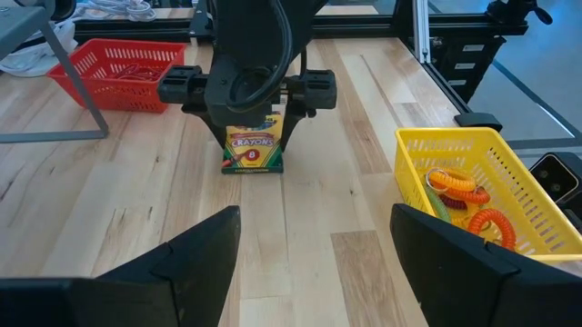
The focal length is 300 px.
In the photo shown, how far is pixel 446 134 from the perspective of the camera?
1.038 ft

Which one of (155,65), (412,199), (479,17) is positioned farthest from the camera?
(479,17)

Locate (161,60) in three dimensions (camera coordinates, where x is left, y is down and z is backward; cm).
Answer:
(20.8, -16.8, -46.1)

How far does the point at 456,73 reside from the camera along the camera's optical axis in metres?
0.673

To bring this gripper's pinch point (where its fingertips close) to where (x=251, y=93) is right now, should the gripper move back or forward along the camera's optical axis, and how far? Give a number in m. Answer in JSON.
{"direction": "forward", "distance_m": 0.133}

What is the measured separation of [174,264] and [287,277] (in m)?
0.212

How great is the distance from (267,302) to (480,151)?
0.275 meters

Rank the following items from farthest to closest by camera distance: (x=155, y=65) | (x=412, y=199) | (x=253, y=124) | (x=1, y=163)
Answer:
(x=155, y=65) → (x=1, y=163) → (x=412, y=199) → (x=253, y=124)

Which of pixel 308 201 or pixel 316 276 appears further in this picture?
pixel 308 201

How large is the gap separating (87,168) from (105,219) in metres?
0.087

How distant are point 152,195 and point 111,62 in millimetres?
287

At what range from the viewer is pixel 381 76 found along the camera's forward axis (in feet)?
1.642

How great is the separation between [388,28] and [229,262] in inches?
25.09

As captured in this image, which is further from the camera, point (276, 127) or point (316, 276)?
point (276, 127)

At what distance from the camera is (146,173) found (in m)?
0.339

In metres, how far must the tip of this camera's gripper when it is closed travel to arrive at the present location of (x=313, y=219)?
0.195

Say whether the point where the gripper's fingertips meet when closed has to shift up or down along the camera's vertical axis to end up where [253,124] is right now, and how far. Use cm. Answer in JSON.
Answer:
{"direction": "up", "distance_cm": 5.5}

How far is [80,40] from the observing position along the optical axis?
0.547 meters

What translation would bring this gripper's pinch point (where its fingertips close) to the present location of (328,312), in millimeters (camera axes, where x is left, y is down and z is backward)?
(-19, 100, -130)

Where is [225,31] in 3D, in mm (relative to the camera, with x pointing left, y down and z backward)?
(42, -85, -184)

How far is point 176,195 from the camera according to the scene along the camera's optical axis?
0.318 m

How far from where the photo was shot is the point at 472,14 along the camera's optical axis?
2.108 ft

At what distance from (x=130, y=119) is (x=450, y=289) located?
43.6cm

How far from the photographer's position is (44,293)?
0.112 ft

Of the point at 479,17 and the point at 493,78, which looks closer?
the point at 479,17

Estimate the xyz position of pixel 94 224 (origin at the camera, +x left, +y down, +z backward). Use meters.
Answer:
(0.198, 0.058, -0.291)

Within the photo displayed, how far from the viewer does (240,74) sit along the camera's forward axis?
252 mm
